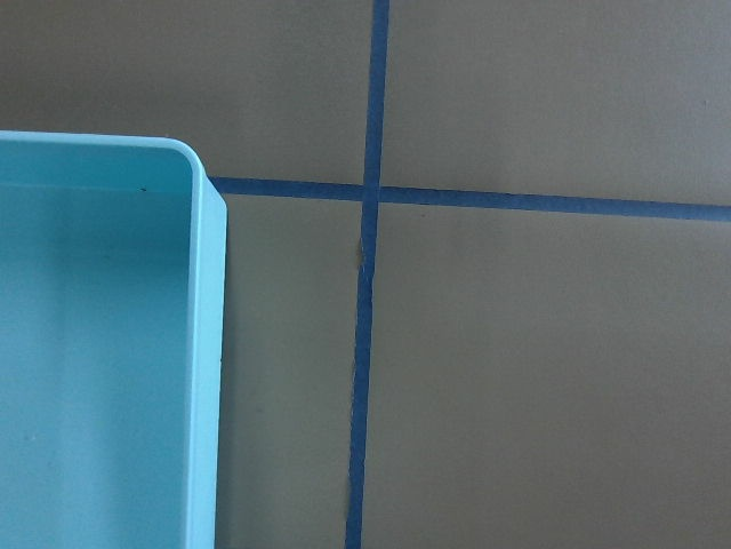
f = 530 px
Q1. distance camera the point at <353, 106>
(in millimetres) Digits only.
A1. 334

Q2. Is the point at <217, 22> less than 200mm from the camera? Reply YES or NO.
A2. NO

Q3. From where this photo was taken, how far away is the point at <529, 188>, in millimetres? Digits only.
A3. 341

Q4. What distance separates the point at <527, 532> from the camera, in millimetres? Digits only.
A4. 344

